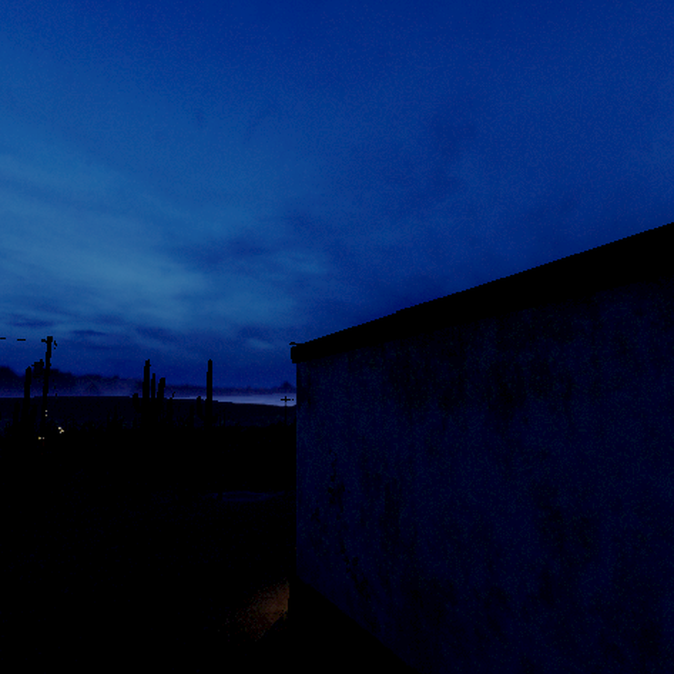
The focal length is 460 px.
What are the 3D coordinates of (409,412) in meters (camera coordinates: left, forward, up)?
(-0.76, 4.57, -0.77)

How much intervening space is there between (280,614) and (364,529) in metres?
2.86

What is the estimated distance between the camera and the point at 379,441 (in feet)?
16.5

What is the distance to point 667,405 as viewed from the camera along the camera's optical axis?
244 centimetres

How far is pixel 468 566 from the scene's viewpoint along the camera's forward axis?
3.72 meters

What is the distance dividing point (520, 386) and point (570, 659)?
70.5 inches

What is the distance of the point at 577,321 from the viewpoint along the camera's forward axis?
2963mm

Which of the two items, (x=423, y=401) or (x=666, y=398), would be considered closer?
(x=666, y=398)

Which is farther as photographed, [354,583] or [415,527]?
[354,583]

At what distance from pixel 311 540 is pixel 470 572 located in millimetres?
3243

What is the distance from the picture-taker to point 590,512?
110 inches

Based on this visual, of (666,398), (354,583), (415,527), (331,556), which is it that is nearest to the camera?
(666,398)

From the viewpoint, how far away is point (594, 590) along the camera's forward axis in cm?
274

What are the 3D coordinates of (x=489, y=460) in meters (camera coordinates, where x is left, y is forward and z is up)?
(-1.24, 3.58, -1.00)

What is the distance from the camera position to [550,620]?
3.00 metres

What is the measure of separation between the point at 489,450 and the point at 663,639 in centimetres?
152

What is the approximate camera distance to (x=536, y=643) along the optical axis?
3090mm

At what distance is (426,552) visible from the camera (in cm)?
420

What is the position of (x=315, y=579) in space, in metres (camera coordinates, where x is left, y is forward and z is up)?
(0.26, 6.23, -3.32)

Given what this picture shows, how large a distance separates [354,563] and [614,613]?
326 centimetres

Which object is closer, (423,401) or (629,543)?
(629,543)

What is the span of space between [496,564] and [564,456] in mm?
1108

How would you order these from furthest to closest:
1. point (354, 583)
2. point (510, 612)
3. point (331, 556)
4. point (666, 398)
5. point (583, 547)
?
point (331, 556) > point (354, 583) > point (510, 612) > point (583, 547) > point (666, 398)
